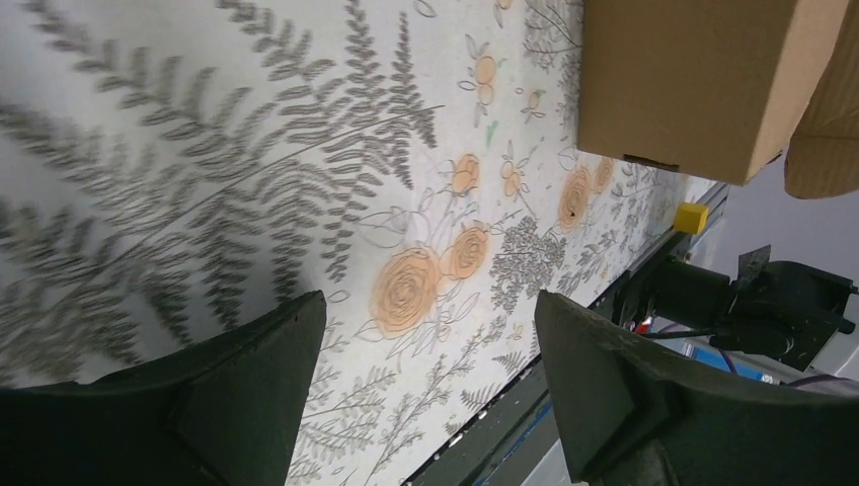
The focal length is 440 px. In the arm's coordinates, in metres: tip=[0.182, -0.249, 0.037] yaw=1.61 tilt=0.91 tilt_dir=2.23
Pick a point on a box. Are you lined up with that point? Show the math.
Box: at (702, 68)
Spot straight below the gripper: (370, 275)
Error right in the image ≈ 0.138 m
Error up in the image ≈ 0.076 m
Image right, in the arm's axes = (cos(yaw), sin(yaw)) = (cos(1.61), sin(1.61)) = (-0.039, 0.999)
Image up, in the arm's axes = (-sin(yaw), cos(yaw)) = (-0.999, -0.039)
Move = error right · image right + error up · image up = 0.138 · (-0.039, 0.999) + 0.076 · (-0.999, -0.039) = (-0.081, 0.135) m
New position = tip + move = (0.182, -0.249) + (-0.081, 0.135) = (0.101, -0.114) m
Length of the move = √((-0.081)² + 0.135²) = 0.157 m
Lined up (within 0.02 m)? 0.157 ≥ 0.02, so no
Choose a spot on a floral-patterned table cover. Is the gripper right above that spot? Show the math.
Floral-patterned table cover: at (266, 149)
Spot straight below the gripper: (370, 275)
Error right in the image ≈ -0.035 m
Error up in the image ≈ 0.052 m
Image right, in the arm's axes = (cos(yaw), sin(yaw)) = (cos(1.61), sin(1.61)) = (-0.039, 0.999)
Image up, in the arm's axes = (-sin(yaw), cos(yaw)) = (-0.999, -0.039)
Move = error right · image right + error up · image up = -0.035 · (-0.039, 0.999) + 0.052 · (-0.999, -0.039) = (-0.051, -0.037) m
New position = tip + move = (0.182, -0.249) + (-0.051, -0.037) = (0.131, -0.286) m
Length of the move = √((-0.051)² + (-0.037)²) = 0.063 m
Lined up (within 0.02 m)? 0.063 ≥ 0.02, so no
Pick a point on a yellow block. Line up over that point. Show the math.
Yellow block: at (690, 218)
Spot straight below the gripper: (370, 275)
Error right in the image ≈ 0.426 m
Error up in the image ≈ -0.075 m, after correcting for the viewing angle (in raw pixels, the point is above the landing spot)
Image right, in the arm's axes = (cos(yaw), sin(yaw)) = (cos(1.61), sin(1.61)) = (-0.039, 0.999)
Image up, in the arm's axes = (-sin(yaw), cos(yaw)) = (-0.999, -0.039)
Move = error right · image right + error up · image up = 0.426 · (-0.039, 0.999) + (-0.075) · (-0.999, -0.039) = (0.058, 0.428) m
New position = tip + move = (0.182, -0.249) + (0.058, 0.428) = (0.240, 0.179) m
Length of the move = √(0.058² + 0.428²) = 0.432 m
Lined up before moving (within 0.02 m)? 0.432 ≥ 0.02, so no
